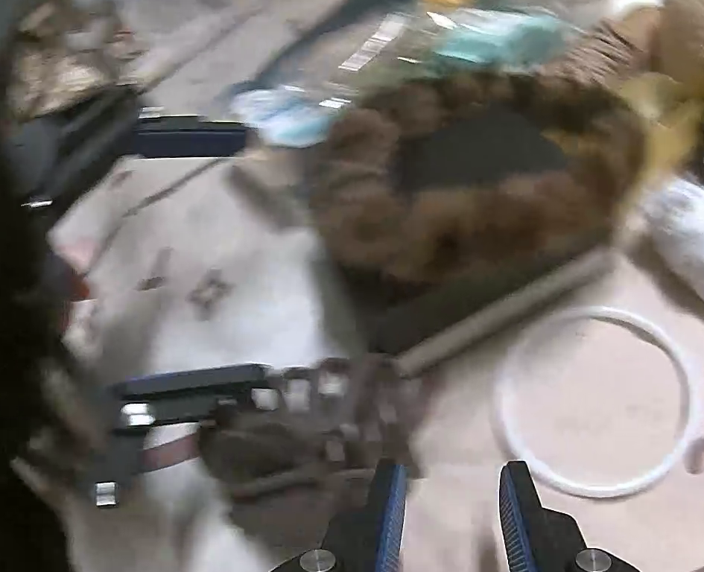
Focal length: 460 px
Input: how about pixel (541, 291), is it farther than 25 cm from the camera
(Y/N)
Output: N.
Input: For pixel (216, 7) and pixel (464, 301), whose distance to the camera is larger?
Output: Pixel (216, 7).
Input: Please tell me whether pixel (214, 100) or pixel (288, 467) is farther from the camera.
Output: Pixel (214, 100).
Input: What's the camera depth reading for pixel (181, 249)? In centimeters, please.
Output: 30.4 cm.
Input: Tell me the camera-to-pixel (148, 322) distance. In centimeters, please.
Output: 27.1 cm.
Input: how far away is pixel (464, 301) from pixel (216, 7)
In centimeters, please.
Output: 70.3 cm.
